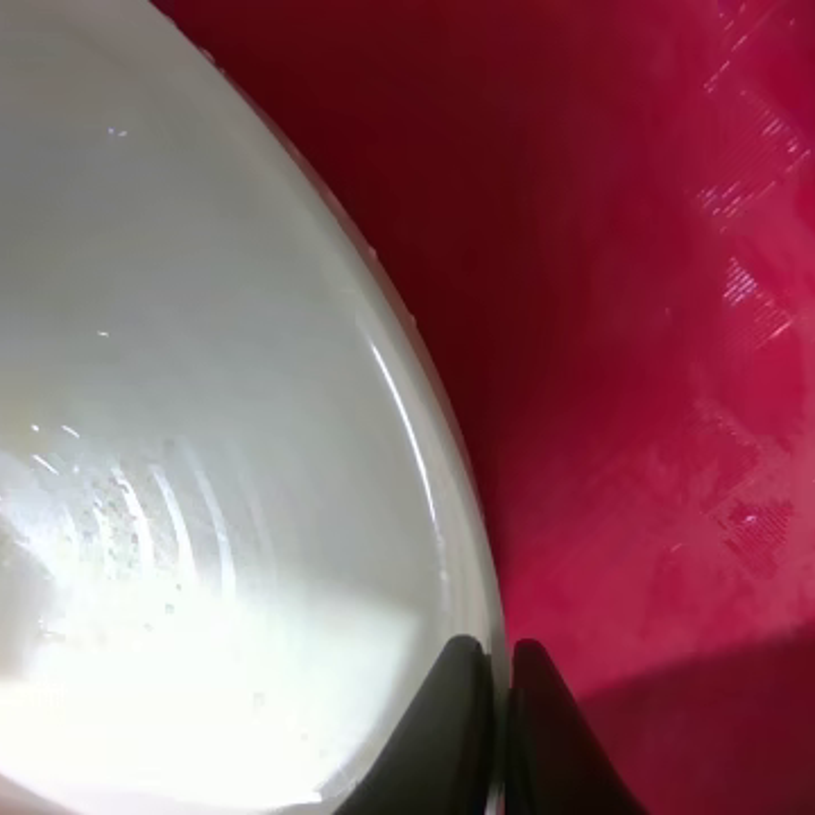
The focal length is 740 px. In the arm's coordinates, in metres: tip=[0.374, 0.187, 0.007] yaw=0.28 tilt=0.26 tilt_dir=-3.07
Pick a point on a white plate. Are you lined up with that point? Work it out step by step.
White plate: at (146, 487)
Spot straight below the gripper: (516, 608)
Error right in the image ≈ -0.058 m
Error up in the image ≈ 0.013 m
Image right, in the arm's axes = (cos(yaw), sin(yaw)) = (cos(0.28), sin(0.28)) = (0.961, 0.276)
Image up, in the arm's axes = (-sin(yaw), cos(yaw)) = (-0.276, 0.961)
Move = error right × image right + error up × image up = -0.058 × (0.961, 0.276) + 0.013 × (-0.276, 0.961) = (-0.059, -0.004) m
Goal = tip + move = (0.374, 0.187) + (-0.059, -0.004) = (0.315, 0.183) m
Distance to move = √((-0.059)² + (-0.004)²) = 0.059 m
Lined up (within 0.02 m)? 0.059 ≥ 0.02, so no
